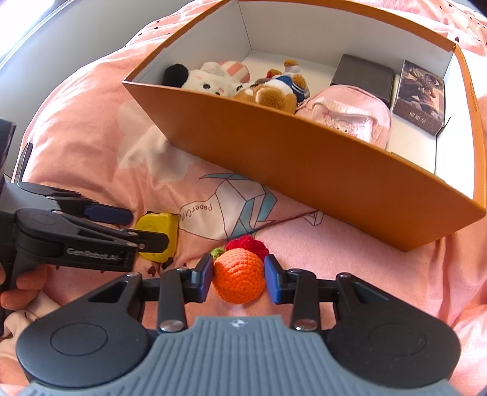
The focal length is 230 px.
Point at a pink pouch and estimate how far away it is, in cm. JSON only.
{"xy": [347, 109], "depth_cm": 16.6}
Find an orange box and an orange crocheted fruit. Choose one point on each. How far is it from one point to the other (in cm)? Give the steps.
Orange box: at (415, 191), depth ≈ 9.2 cm
Orange crocheted fruit: at (239, 281), depth ≈ 12.0 cm
Gap across the image ≈ 10.2 cm
Depth gap = 12.0 − 9.2 = 2.8 cm
Distance = √(gap across the image² + depth gap²) = √(10.2² + 2.8²) = 10.6 cm
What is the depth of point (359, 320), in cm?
5.5
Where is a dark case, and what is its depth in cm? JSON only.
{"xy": [369, 76], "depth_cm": 20.9}
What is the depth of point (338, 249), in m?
0.167
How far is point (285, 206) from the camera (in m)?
0.183
